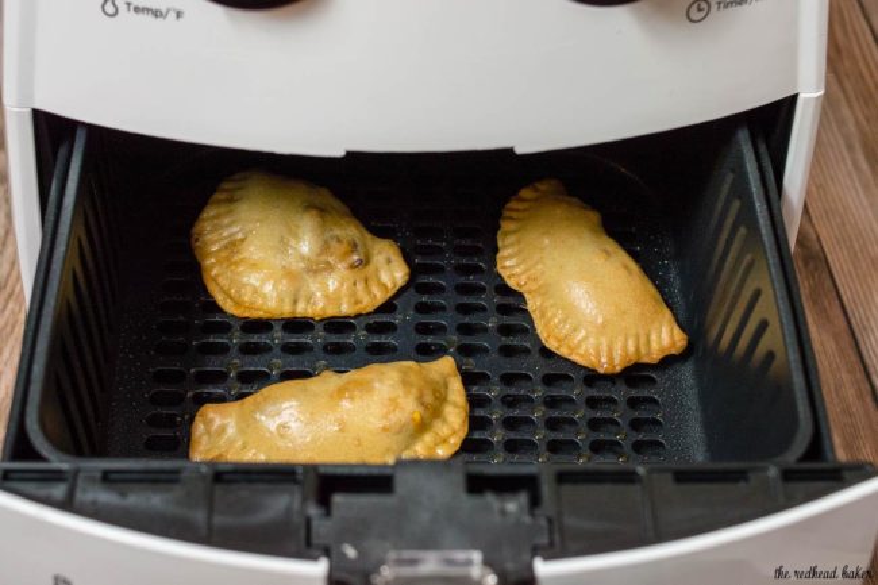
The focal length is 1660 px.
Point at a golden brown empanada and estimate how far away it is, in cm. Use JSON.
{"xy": [341, 419], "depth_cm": 56.1}
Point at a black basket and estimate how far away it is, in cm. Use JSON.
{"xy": [450, 300], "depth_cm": 60.4}
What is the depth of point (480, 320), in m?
0.598
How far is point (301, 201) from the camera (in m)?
0.618
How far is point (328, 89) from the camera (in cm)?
52.2
